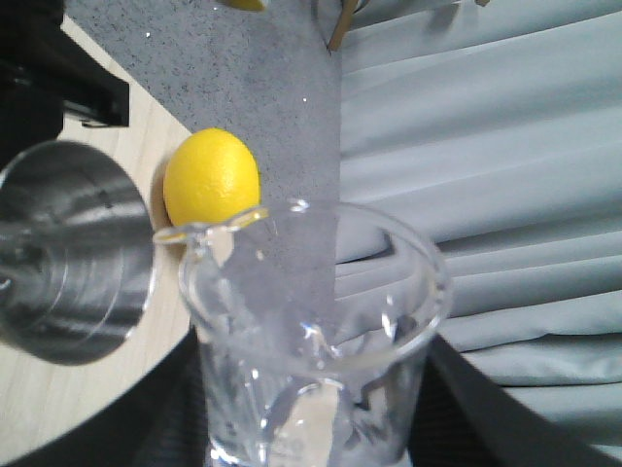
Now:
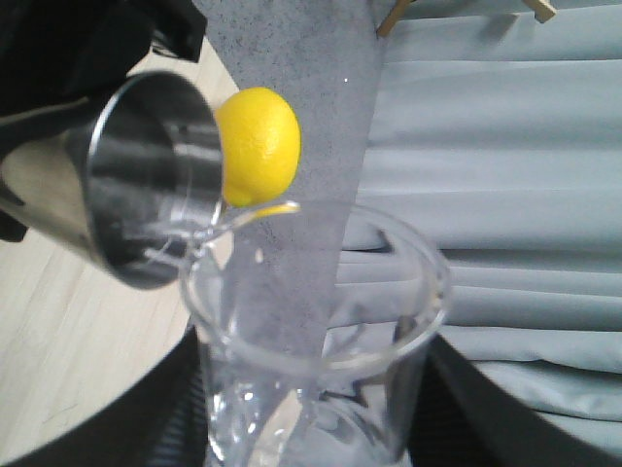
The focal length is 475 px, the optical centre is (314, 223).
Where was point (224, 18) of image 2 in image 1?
[164, 69]
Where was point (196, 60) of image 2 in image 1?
[126, 124]
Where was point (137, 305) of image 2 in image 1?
[124, 367]
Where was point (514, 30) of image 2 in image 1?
[459, 18]
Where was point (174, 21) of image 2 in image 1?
[89, 91]
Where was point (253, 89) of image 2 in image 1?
[202, 132]
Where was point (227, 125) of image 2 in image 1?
[181, 171]
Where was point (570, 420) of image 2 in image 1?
[590, 388]
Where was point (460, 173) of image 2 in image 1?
[435, 166]
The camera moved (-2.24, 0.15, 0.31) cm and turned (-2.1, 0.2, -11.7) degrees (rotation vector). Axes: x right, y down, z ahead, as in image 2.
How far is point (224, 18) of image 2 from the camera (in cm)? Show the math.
In image 1: (164, 69)
Lens distortion: small
With the camera's turn undone = (164, 69) rotated by (2.1, -0.2, 11.7) degrees = (197, 21)
Parallax in x = 197 − 224 = -27 px
Pixels from centre = 197 − 314 = -117 px
Depth = (focal length × move right − pixels from centre × move ahead) / parallax = (475 × (-2.24) − (-117) × 0.31) / (-27) = (-1064 − (-36.27)) / (-27) = -1027.73 / (-27) = 38.1 cm
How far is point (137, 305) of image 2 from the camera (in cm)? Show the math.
In image 1: (124, 367)
Lens distortion: small
With the camera's turn undone = (124, 367) rotated by (2.1, -0.2, 11.7) degrees = (100, 307)
Parallax in x = 100 − 137 = -37 px
Pixels from centre = 100 − 314 = -214 px
Depth = (focal length × move right − pixels from centre × move ahead) / parallax = (475 × (-2.24) − (-214) × 0.31) / (-37) = (-1064 − (-66.34)) / (-37) = -997.66 / (-37) = 27.0 cm
